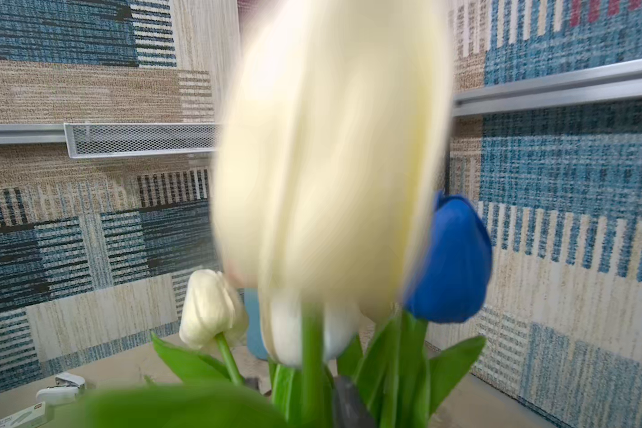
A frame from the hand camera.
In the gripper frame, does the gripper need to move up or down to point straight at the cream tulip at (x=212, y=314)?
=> down
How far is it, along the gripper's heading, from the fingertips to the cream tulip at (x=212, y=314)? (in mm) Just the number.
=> 58
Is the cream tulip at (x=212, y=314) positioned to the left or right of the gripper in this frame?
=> left
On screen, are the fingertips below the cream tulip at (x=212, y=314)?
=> yes
